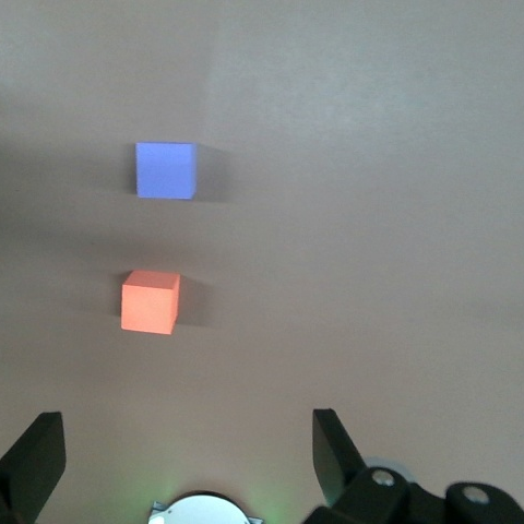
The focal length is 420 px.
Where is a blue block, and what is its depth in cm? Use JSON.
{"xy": [166, 166], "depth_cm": 46.6}
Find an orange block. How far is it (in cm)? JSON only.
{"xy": [150, 292], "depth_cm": 51.6}
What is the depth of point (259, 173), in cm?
52.4
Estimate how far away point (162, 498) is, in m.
0.697
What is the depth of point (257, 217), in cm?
54.2
